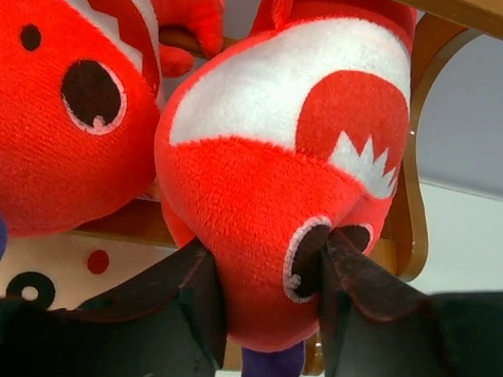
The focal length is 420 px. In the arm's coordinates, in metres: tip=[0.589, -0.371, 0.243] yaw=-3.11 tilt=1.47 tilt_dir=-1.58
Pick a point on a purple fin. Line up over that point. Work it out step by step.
Purple fin: at (270, 374)
Where the gripper would land: (274, 223)
Gap right in the image ≈ 0.002 m
Gap up in the image ≈ -0.048 m
Image right, in the arm's axes = (cos(yaw), sin(yaw)) = (cos(-3.11), sin(-3.11)) = (-1.000, -0.032)
Image up, in the arm's axes = (-sin(yaw), cos(yaw)) = (0.032, -1.000)
Move = gap right · image right + gap up · image up = 0.002 · (-1.000, -0.032) + (-0.048) · (0.032, -1.000) = (-0.004, 0.048) m
New position = tip + move = (0.589, -0.371) + (-0.004, 0.048) = (0.585, -0.323) m
Distance to move = √((-0.004)² + 0.048²) = 0.048 m
Already lined up (within 0.02 m)? 0.048 ≥ 0.02, so no
